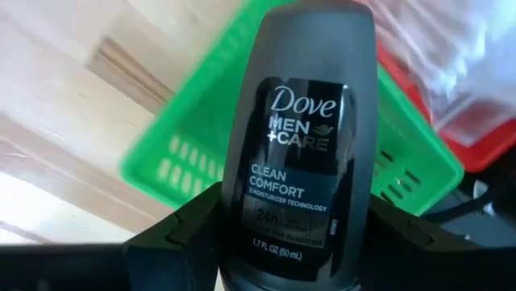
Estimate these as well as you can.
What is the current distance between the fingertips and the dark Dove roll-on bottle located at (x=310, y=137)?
Around 49 mm, I'd say.

